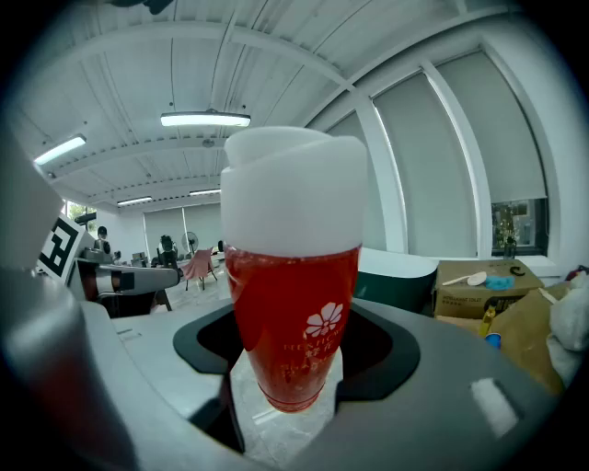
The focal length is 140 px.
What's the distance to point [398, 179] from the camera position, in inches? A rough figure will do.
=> Point [398, 179] is at a depth of 50 inches.
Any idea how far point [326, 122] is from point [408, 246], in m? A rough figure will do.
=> The Euclidean distance from point [326, 122] to point [408, 246] measures 2.06 metres.
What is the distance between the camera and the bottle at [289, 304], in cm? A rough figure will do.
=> Seen from the camera, the bottle at [289, 304] lies at a depth of 5 centimetres.
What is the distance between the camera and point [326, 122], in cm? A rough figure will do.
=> The depth of point [326, 122] is 176 centimetres.
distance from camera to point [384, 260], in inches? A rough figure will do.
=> Point [384, 260] sits 55 inches from the camera.
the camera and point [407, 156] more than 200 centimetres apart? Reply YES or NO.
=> NO
